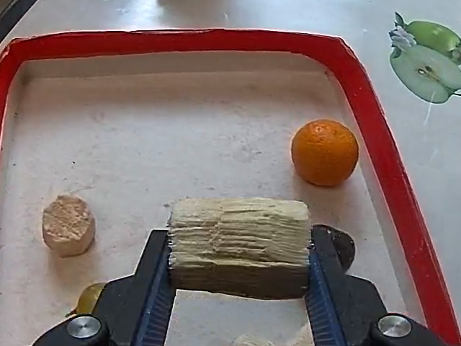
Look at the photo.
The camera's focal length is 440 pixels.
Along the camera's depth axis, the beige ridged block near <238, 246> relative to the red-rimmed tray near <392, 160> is closer.
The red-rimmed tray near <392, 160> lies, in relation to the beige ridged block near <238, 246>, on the right side of it in the image.
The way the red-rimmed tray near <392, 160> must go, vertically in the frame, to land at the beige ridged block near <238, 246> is down.
